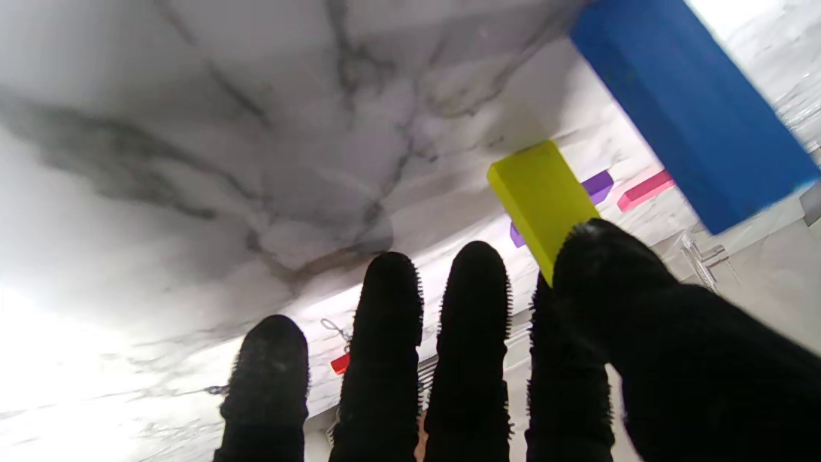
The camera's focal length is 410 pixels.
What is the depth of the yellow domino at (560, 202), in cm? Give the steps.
Actual size ≈ 2.2 cm
Edges: (516, 228), (584, 188)
Apparent size = √((584 - 516)² + (228 - 188)²) = 79 px
Distance from the camera = focal length × actual size / apparent size = 410 × 2.2 / 79 = 11.4 cm
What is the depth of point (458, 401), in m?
0.11
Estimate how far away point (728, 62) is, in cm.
7.0
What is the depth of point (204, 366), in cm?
14.0
